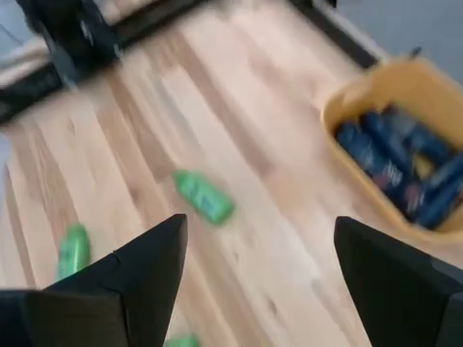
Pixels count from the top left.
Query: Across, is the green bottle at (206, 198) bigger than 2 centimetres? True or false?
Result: true
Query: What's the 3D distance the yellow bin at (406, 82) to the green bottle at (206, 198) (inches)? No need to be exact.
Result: I'd say 12 inches.
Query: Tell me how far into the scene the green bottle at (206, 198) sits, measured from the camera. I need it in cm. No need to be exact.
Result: It's 42 centimetres away.
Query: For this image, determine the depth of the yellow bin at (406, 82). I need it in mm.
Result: Roughly 401 millimetres.
